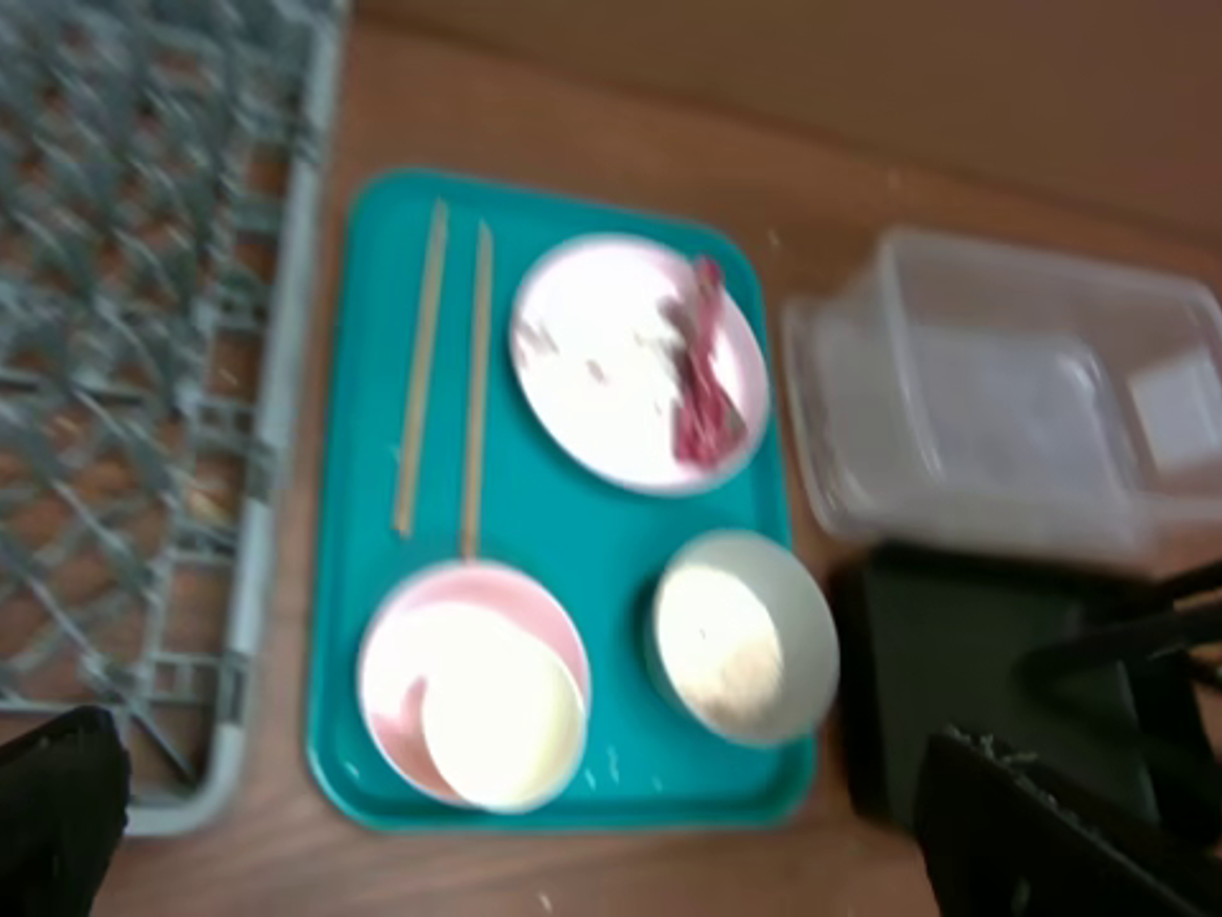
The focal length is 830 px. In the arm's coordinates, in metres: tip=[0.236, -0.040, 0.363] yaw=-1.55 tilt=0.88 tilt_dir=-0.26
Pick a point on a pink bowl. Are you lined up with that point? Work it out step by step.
Pink bowl: at (456, 597)
Going straight down, the gripper lands at: (291, 779)
Offset right in the picture ≈ 0.073 m
Offset up in the picture ≈ 0.092 m
Picture right, in the arm's axes = (cos(yaw), sin(yaw)) = (cos(-1.55), sin(-1.55)) = (0.021, -1.000)
Picture up, in the arm's axes = (-sin(yaw), cos(yaw)) = (1.000, 0.021)
Move = offset right × picture right + offset up × picture up = 0.073 × (0.021, -1.000) + 0.092 × (1.000, 0.021) = (0.094, -0.071) m
Goal = tip + move = (0.236, -0.040) + (0.094, -0.071) = (0.330, -0.111) m
Distance to move = √(0.094² + (-0.071)²) = 0.118 m
Lined up (within 0.02 m)? 0.118 ≥ 0.02, so no
